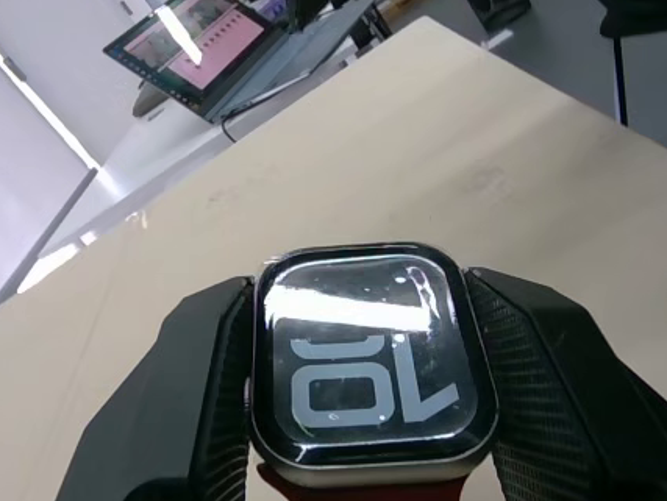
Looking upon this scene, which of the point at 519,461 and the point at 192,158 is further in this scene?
the point at 192,158

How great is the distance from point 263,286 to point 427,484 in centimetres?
3.8

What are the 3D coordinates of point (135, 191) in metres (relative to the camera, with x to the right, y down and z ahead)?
(-0.340, -0.101, 1.044)

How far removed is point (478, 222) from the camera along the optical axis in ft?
1.044

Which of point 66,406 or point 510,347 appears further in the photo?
point 66,406

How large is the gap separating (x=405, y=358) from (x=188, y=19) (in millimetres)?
1193

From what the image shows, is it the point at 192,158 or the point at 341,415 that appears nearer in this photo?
the point at 341,415

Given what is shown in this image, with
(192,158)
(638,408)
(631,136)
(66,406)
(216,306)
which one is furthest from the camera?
(192,158)

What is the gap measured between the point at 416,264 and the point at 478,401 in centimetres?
2.6

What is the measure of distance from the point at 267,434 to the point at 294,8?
0.201 meters

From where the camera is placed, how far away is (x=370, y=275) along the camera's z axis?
98 mm

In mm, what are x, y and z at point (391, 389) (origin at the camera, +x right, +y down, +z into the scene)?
(8, 19, 83)

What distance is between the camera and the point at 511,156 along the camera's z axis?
13.77 inches

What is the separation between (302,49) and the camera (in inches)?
42.14

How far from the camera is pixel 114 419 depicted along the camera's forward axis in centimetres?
6.5

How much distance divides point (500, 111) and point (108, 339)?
34.0cm

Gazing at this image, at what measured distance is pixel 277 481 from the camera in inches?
3.18

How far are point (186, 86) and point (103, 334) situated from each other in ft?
2.152

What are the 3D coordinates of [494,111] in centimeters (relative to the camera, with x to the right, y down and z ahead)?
(10.6, -9.2, 40.9)

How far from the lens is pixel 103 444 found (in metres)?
0.062

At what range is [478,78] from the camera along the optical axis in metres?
0.468

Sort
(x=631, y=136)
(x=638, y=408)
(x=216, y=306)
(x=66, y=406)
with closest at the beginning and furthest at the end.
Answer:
1. (x=638, y=408)
2. (x=216, y=306)
3. (x=631, y=136)
4. (x=66, y=406)

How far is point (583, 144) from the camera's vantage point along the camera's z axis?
0.317 meters
